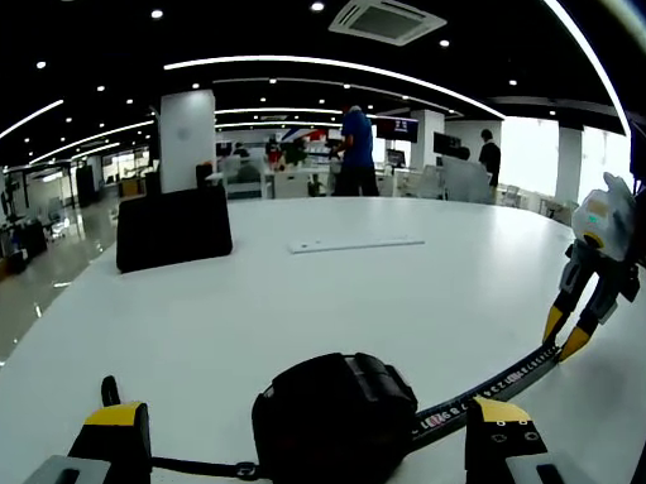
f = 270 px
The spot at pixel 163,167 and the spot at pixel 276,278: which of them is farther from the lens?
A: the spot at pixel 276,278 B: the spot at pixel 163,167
B: the spot at pixel 163,167
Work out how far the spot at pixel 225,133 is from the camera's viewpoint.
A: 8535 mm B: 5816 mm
B: 5816 mm
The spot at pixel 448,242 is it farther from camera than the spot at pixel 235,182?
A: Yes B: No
B: No
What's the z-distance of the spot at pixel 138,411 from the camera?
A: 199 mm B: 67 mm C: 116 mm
B: 67 mm
